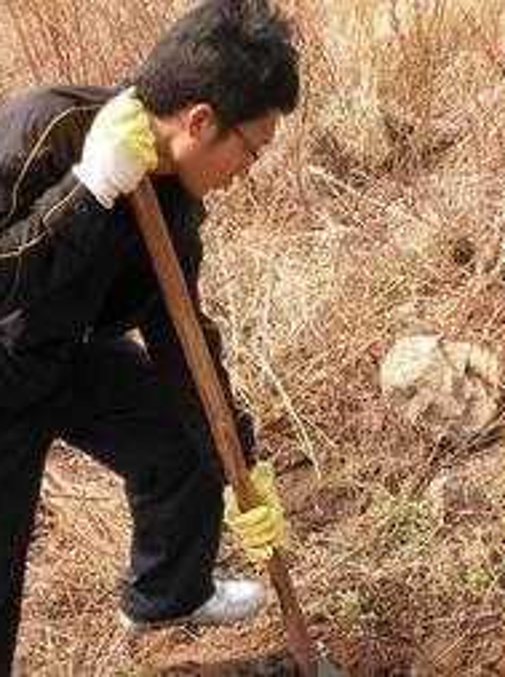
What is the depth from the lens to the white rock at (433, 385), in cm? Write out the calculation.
Edge pixels: (379, 384), (501, 384)
True span across the line of sight ≈ 30.2 cm
Apparent span = 501 - 379 = 122 px
Focal length ≈ 1410 px
Depth = focal length · true span / apparent span = 1410 · 30.2 / 122 = 349.0 cm
